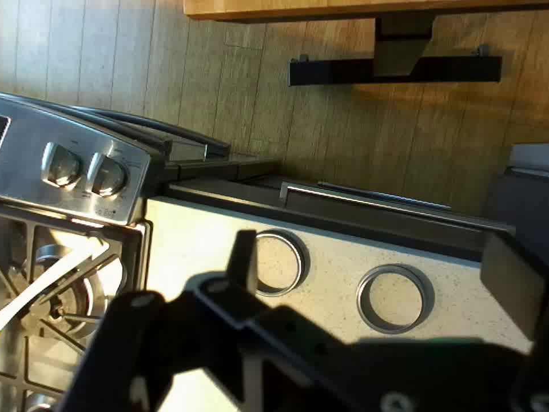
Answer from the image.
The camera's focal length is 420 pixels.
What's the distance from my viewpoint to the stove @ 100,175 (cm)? ~56.3 centimetres.
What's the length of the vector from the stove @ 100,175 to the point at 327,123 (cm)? ~96.8 centimetres.
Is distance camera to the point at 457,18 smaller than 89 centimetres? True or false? False.
